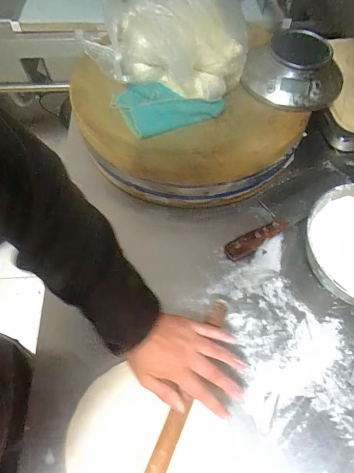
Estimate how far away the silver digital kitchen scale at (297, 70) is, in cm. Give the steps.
Opposite edges: (240, 78), (342, 78)
True size ≈ 18.5 cm
Size in pixels = 342 − 240 = 102 px
Focal length ≈ 310 px
Distance = focal length × true size / size in pixels = 310 × 18.5 / 102 = 56.2 cm
